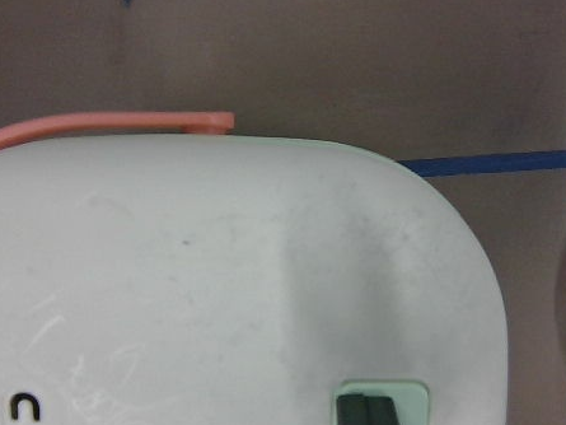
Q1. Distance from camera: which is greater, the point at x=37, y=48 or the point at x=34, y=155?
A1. the point at x=37, y=48

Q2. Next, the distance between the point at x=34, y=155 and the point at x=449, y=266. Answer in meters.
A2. 0.115 m

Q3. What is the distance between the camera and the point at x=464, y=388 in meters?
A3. 0.154 m

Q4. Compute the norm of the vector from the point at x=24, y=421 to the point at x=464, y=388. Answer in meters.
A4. 0.118 m

